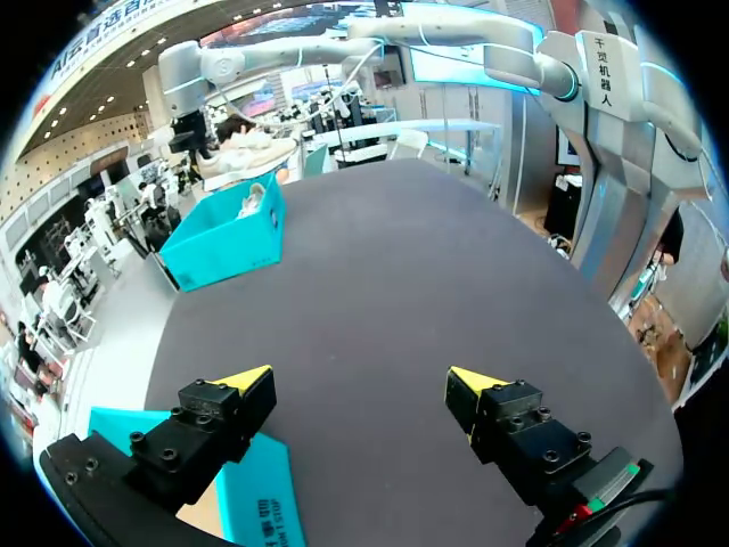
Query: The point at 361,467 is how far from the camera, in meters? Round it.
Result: 0.22
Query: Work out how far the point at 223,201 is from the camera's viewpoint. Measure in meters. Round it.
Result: 0.74
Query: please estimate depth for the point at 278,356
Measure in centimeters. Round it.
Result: 36
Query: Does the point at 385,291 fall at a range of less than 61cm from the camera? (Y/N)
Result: Y
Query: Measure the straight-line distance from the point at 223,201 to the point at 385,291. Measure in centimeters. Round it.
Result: 69
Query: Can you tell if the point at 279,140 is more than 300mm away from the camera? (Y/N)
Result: Y
